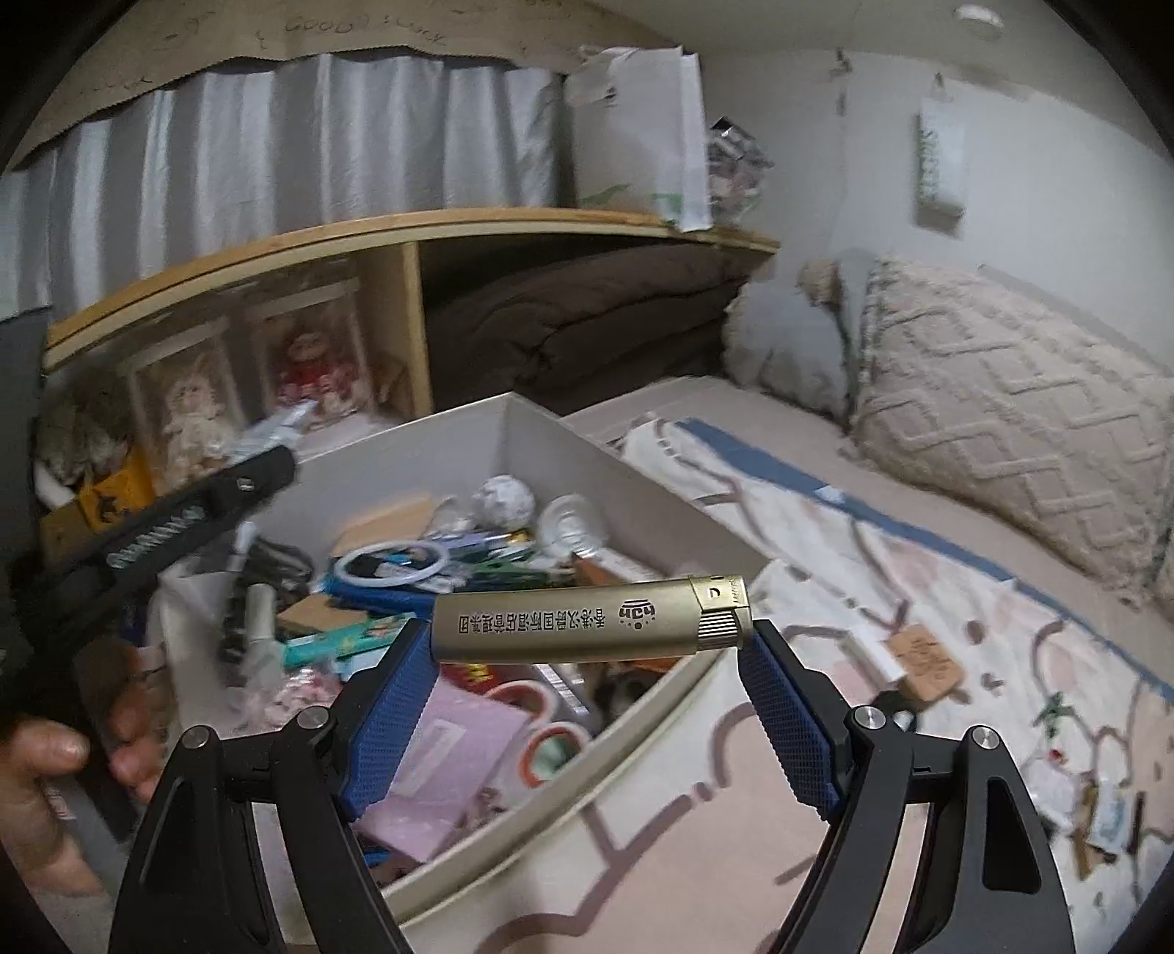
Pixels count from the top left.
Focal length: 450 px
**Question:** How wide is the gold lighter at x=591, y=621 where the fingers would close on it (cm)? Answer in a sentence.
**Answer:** The estimated width of the gold lighter at x=591, y=621 is 1.9 centimeters.

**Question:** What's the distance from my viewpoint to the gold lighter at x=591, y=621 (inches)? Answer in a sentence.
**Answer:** The range from the camera to the gold lighter at x=591, y=621 is 4.2 inches.

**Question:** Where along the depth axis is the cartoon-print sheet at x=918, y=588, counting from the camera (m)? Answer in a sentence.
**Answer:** The cartoon-print sheet at x=918, y=588 appears at a camera distance of 0.357 meters.

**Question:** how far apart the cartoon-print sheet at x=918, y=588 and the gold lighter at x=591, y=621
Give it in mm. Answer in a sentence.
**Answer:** From the cartoon-print sheet at x=918, y=588 to the gold lighter at x=591, y=621 it is 412 millimeters.

